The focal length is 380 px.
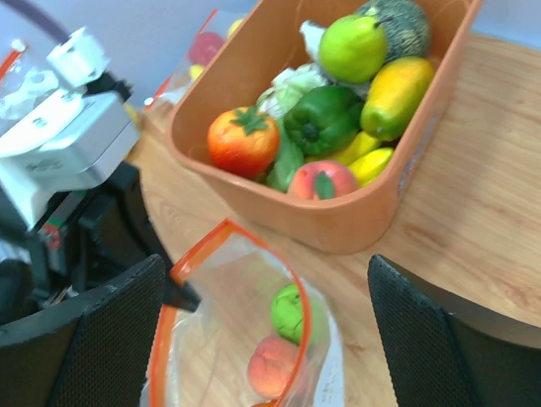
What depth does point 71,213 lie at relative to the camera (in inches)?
7.65

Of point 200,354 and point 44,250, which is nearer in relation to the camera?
point 44,250

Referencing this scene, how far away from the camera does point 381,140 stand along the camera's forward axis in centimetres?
40.5

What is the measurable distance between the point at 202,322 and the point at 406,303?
43.2 centimetres

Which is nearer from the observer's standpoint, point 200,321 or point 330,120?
point 330,120

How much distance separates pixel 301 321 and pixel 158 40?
2.120ft

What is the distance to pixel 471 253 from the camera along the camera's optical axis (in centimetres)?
44.1

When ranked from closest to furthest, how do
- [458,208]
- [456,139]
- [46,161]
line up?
[46,161] < [458,208] < [456,139]

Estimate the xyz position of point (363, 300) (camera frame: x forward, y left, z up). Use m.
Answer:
(0.451, -0.110, -0.115)

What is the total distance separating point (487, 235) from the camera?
17.58 inches

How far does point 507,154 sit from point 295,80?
28.9cm

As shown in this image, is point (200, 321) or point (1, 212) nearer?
point (1, 212)

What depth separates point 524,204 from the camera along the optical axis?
451mm

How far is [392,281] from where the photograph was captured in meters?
0.12

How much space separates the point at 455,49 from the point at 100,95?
0.35 meters

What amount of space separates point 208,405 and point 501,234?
1.303 ft

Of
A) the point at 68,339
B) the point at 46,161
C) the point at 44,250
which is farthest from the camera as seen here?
the point at 44,250

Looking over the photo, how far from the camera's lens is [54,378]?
0.228 ft

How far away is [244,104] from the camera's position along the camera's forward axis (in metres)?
0.56

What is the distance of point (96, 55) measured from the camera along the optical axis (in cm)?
18.0

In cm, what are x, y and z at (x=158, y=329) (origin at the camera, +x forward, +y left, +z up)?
(27.9, 8.2, -9.3)

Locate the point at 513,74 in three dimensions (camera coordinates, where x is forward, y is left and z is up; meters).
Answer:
(0.547, -0.349, 0.184)

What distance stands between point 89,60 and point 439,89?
32.5 centimetres
